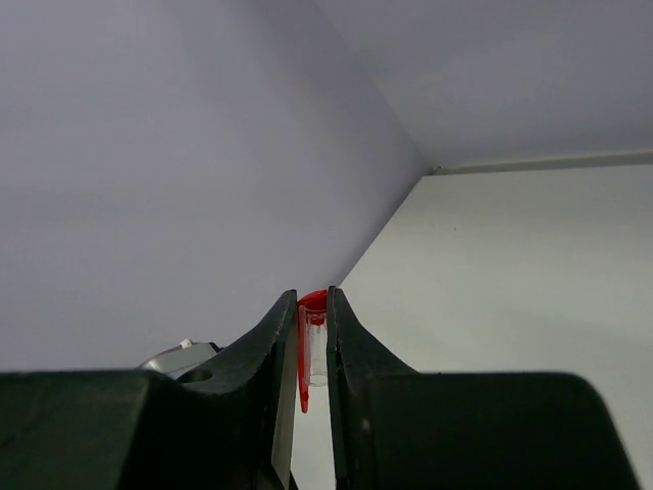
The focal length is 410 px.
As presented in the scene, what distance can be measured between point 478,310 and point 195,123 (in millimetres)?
507

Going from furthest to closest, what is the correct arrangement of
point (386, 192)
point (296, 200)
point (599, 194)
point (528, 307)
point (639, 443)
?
point (386, 192) > point (296, 200) > point (599, 194) > point (528, 307) > point (639, 443)

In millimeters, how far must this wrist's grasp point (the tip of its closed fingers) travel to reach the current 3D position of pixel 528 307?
413

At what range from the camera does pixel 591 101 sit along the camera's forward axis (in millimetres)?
541

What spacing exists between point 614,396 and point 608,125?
15.03 inches

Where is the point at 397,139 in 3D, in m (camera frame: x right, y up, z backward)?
(0.144, 0.226, -0.840)

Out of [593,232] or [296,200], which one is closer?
[593,232]

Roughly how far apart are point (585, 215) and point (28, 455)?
23.76 inches

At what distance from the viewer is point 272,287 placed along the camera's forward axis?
73.8cm

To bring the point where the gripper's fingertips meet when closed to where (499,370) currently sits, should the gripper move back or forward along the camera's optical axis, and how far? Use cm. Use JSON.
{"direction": "forward", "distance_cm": 30.1}

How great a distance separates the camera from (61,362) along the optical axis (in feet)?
1.912

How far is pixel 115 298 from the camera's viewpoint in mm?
610

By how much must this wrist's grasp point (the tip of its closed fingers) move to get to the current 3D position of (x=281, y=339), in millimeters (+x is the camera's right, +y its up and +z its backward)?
(-6, -3, 52)

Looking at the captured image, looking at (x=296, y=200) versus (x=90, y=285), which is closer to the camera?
(x=90, y=285)

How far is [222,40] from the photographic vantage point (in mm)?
645

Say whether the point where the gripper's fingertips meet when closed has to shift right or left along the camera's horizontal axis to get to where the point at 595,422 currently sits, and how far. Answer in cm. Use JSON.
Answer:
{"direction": "right", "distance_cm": 2.6}

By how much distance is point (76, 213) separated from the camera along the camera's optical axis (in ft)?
1.869

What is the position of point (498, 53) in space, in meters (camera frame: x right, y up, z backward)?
(0.244, 0.279, -0.573)

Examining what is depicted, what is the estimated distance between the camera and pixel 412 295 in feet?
2.055

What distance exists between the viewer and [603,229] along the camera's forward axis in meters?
0.483

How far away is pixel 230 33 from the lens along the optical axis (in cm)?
64.9

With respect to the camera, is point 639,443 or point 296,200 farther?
point 296,200

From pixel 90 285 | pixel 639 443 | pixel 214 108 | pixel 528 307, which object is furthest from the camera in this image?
pixel 214 108

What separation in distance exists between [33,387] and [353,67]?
0.820 m

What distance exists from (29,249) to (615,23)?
0.784 metres

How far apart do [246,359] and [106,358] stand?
0.636 m

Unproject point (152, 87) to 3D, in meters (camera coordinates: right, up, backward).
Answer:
(-0.265, 0.242, -0.602)
